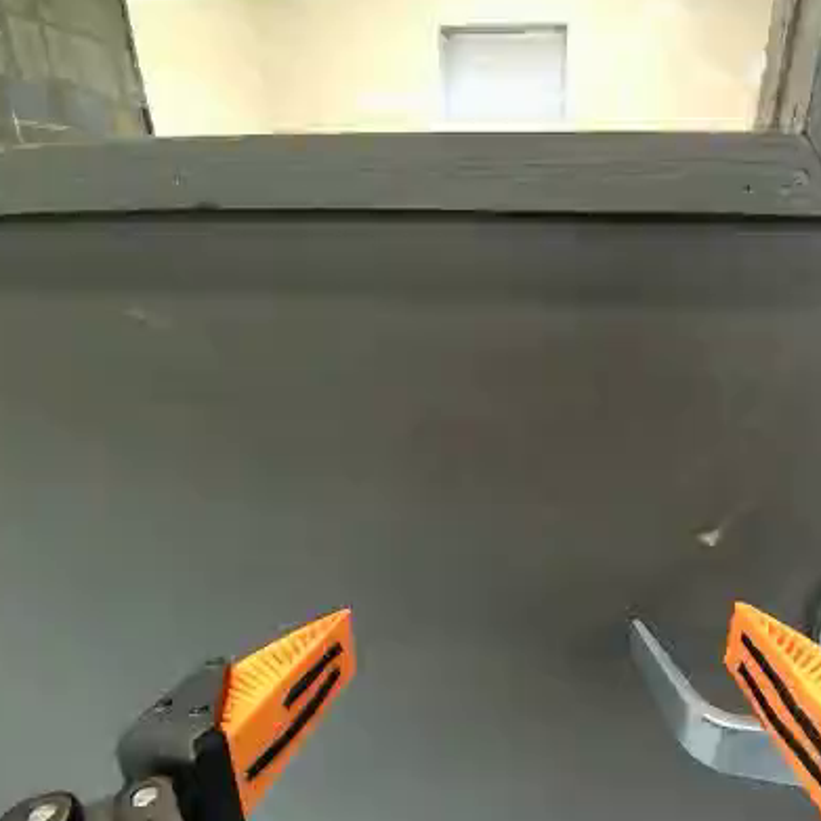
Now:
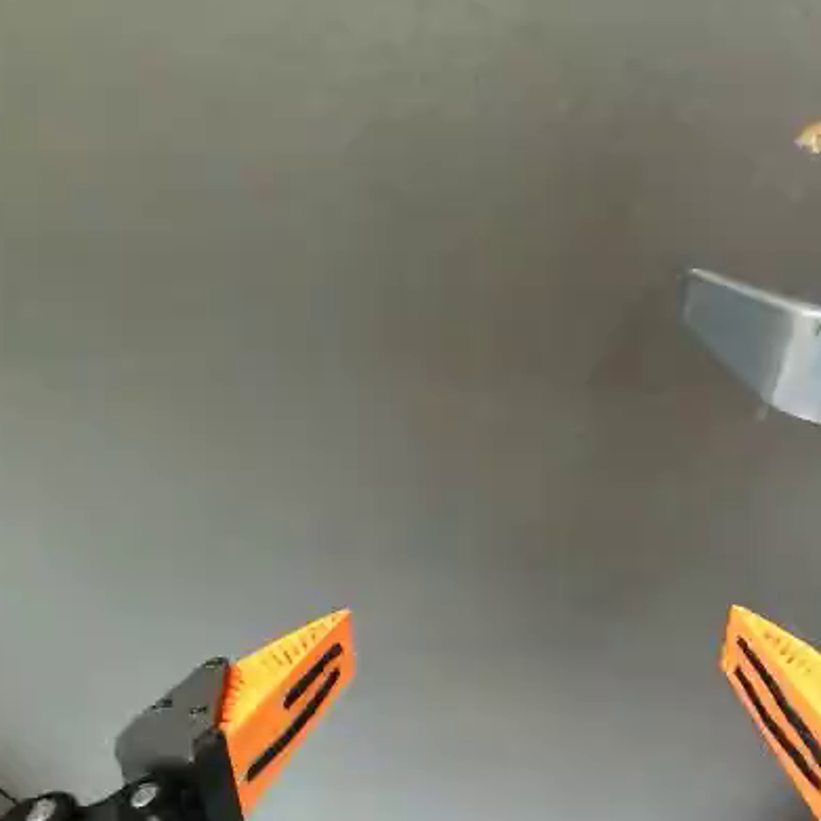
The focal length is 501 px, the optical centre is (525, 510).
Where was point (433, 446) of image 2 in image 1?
[454, 683]
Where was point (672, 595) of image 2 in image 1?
[651, 797]
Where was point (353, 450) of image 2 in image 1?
[390, 682]
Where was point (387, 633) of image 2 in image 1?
[404, 816]
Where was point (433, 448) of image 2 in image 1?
[454, 684]
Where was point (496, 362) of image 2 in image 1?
[505, 632]
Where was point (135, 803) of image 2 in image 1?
on the gripper
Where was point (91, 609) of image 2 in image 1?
hidden
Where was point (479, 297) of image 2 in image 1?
[493, 594]
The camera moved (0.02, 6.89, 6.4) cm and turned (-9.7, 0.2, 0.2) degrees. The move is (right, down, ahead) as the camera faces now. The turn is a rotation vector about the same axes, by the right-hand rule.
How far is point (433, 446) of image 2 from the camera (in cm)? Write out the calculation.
In image 1: (454, 683)
Lens distortion: small
With the camera's turn undone = (454, 683) rotated by (9.7, -0.2, -0.2) degrees = (456, 593)
Shift in y = 593 − 446 = 147 px
Pixels from centre = 593 − 510 = 83 px
Depth = (focal length × move down − pixels from centre × move ahead) ÷ shift = (501 × 6.89 − 83 × 6.4) ÷ 147 = (3451.89 − 531.2) ÷ 147 = 2920.69 ÷ 147 = 19.9 cm
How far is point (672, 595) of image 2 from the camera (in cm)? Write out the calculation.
In image 1: (651, 797)
Lens distortion: small
With the camera's turn undone = (651, 797) rotated by (9.7, -0.2, -0.2) degrees = (640, 693)
Shift in y = 693 − 595 = 98 px
Pixels from centre = 693 − 510 = 183 px
Depth = (focal length × move down − pixels from centre × move ahead) ÷ shift = (501 × 6.89 − 183 × 6.4) ÷ 98 = (3451.89 − 1171.2) ÷ 98 = 2280.69 ÷ 98 = 23.3 cm
